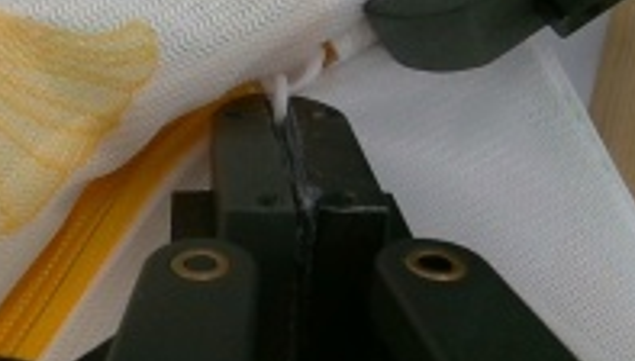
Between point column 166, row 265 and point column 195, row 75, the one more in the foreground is point column 166, row 265.
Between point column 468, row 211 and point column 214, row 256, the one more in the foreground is point column 214, row 256.
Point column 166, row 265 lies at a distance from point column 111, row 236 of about 3.8 centimetres.
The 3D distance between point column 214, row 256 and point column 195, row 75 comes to 4.4 centimetres.
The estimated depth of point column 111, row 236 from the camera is 10.7 centimetres.
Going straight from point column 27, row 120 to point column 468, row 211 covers 9.6 centimetres.
